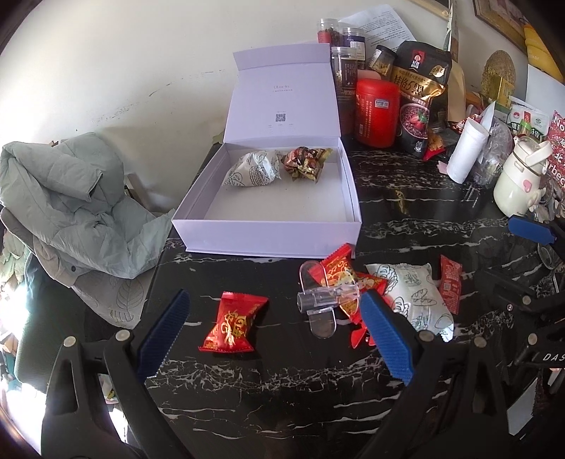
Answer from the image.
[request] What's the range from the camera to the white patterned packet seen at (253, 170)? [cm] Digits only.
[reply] 34.3
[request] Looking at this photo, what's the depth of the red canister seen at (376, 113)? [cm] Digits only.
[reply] 37.6
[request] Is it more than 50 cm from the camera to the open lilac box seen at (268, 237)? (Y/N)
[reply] N
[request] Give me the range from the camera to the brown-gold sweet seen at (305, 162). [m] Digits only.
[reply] 0.325
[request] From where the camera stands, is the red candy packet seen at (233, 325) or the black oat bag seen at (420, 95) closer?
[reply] red candy packet
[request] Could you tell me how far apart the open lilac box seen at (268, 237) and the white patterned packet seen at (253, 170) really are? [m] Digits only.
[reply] 0.148
